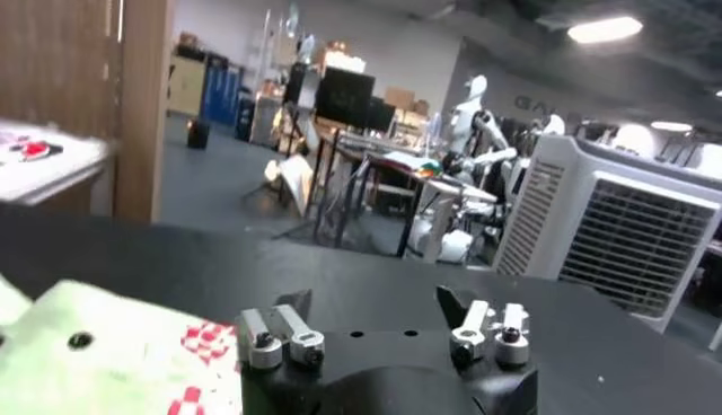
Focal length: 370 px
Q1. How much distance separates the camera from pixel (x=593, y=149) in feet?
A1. About 4.6 feet.

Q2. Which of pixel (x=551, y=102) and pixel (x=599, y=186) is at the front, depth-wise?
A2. Pixel (x=599, y=186).

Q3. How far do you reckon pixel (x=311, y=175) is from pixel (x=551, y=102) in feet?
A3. That's roughly 18.7 feet.

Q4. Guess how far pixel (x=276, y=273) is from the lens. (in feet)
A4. It's roughly 1.8 feet from the lens.

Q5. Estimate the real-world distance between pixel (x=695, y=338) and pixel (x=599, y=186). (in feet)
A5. Around 9.2 feet.

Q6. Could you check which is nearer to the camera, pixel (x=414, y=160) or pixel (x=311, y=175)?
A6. Pixel (x=414, y=160) is closer.

